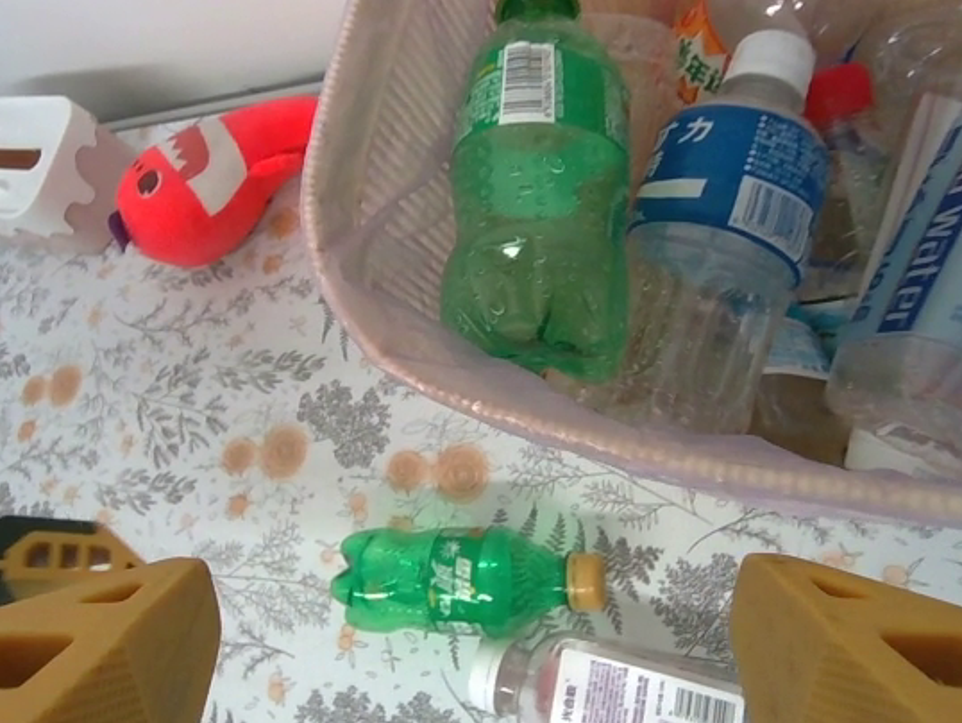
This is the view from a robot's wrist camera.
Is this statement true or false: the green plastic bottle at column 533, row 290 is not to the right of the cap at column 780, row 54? true
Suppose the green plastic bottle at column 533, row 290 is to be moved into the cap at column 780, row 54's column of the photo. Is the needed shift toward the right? yes
